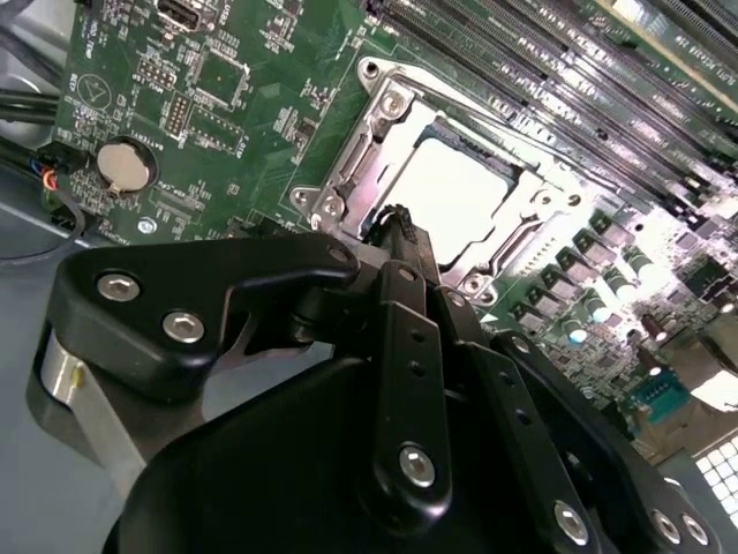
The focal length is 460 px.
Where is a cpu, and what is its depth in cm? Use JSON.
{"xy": [450, 192], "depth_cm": 17.5}
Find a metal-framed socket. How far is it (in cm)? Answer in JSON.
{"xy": [345, 173], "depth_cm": 17.5}
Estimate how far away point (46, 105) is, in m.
0.184
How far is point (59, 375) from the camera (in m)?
0.076
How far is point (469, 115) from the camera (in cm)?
16.5
